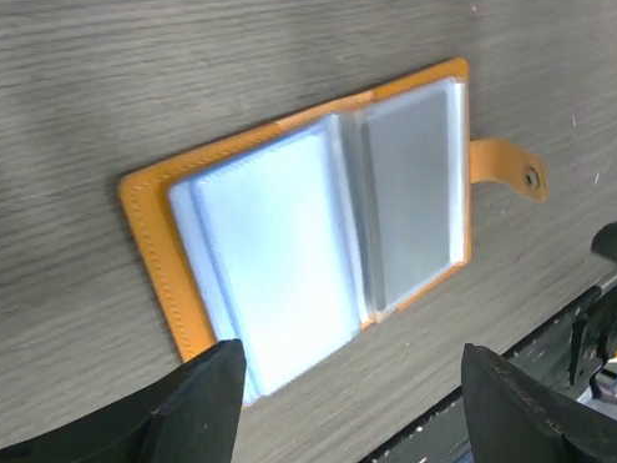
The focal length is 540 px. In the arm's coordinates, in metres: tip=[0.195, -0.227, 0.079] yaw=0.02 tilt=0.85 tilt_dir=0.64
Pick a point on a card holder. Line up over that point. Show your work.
Card holder: pixel (299, 221)
Where the gripper would land: (233, 285)
Gap right in the image ≈ 0.028 m
Gap up in the image ≈ 0.017 m
Image right, in the arm's axes = (cos(yaw), sin(yaw)) = (cos(0.02), sin(0.02)) = (1.000, 0.020)
Image up, in the arm's axes = (-sin(yaw), cos(yaw)) = (-0.020, 1.000)
Move = gap right · image right + gap up · image up = 0.028 · (1.000, 0.020) + 0.017 · (-0.020, 1.000) = (0.028, 0.018) m
Goal = tip + move = (0.195, -0.227) + (0.028, 0.018) = (0.223, -0.209) m
Distance to move = √(0.028² + 0.018²) = 0.033 m
Lined up to begin with (within 0.02 m)? 0.033 ≥ 0.02, so no
